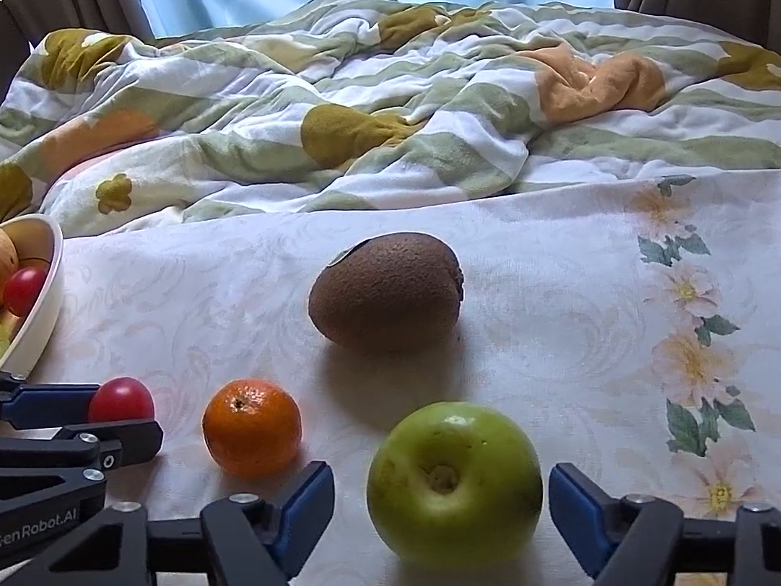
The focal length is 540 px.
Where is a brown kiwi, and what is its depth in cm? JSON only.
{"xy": [388, 294], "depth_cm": 19.9}
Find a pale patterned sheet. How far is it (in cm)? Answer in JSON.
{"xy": [577, 333], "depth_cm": 21.8}
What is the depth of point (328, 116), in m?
0.630
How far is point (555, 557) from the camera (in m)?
0.163
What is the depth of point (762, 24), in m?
0.927
